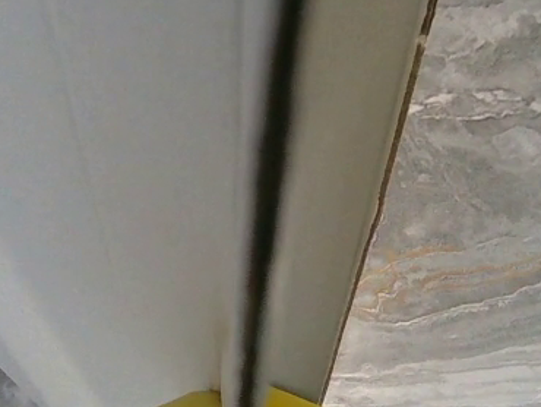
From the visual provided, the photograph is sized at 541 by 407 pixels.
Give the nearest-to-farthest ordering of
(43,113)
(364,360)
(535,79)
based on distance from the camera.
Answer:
1. (535,79)
2. (43,113)
3. (364,360)

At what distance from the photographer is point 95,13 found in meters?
0.119

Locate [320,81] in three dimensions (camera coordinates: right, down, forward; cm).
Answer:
(0.9, -2.3, 10.6)

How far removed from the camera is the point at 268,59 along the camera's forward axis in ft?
0.349

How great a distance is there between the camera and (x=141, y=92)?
12.3 cm

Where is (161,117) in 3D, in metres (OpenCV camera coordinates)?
(-0.024, -0.019, 0.123)

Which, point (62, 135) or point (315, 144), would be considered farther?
point (62, 135)

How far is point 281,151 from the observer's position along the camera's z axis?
0.114 meters

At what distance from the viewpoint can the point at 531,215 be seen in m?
0.121

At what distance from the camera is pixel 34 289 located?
0.615ft

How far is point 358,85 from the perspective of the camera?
0.106 meters

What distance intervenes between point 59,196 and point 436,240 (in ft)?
0.327

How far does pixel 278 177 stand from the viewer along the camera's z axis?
11.8cm

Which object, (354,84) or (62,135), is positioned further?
(62,135)

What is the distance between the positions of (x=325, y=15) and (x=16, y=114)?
0.090 m

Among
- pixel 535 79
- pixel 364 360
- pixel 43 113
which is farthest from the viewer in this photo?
pixel 364 360

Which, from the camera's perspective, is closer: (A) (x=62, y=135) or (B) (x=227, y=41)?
(B) (x=227, y=41)

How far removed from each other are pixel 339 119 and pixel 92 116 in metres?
0.060

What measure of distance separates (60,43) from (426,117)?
0.082 meters

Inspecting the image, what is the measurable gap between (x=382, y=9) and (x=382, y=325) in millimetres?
91

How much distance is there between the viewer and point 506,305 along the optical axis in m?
0.137

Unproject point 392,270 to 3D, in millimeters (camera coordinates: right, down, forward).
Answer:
(30, 17, 146)

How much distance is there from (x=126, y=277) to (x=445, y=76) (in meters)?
0.098
